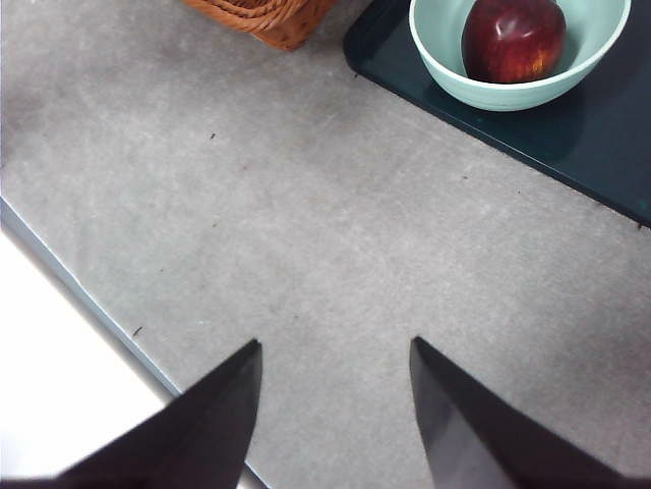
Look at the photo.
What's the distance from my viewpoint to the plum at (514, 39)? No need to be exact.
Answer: 10 in
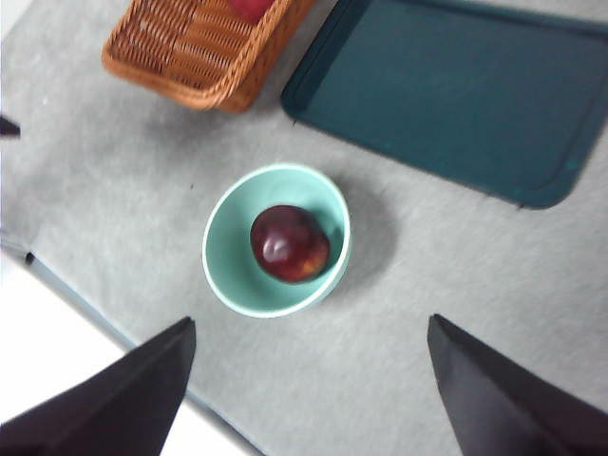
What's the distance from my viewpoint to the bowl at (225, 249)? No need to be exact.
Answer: 14 in
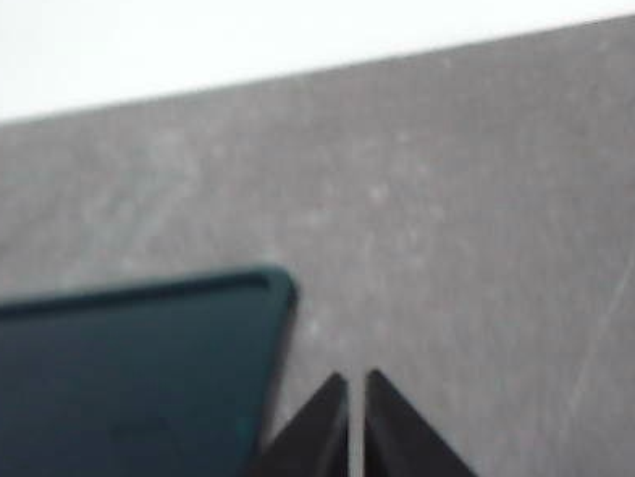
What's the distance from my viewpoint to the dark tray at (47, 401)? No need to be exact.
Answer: 14 in
